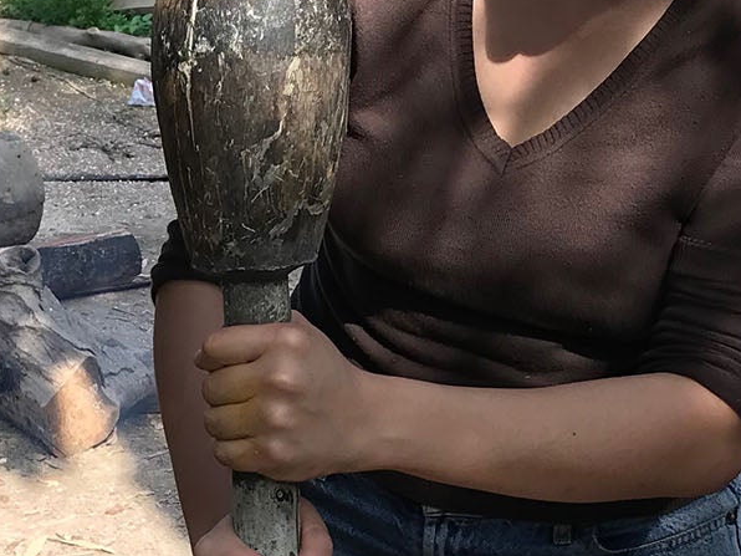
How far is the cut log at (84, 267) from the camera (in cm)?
561.7
